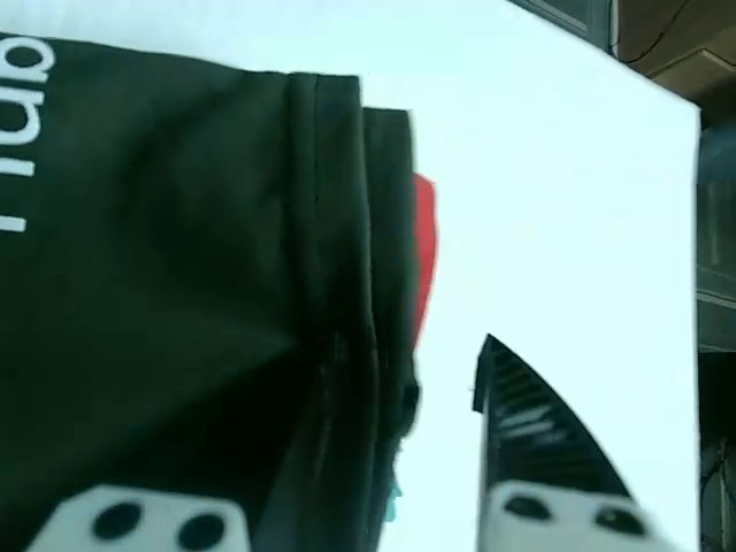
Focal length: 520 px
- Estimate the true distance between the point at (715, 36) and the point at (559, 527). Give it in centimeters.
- 150.8 cm
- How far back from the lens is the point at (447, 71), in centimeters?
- 27.0 cm
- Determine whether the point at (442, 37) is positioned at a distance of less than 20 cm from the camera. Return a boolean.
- False
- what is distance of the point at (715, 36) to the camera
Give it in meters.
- 1.221 m
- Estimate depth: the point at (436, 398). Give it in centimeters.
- 23.7 cm
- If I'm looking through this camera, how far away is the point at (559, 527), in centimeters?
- 7.3 cm
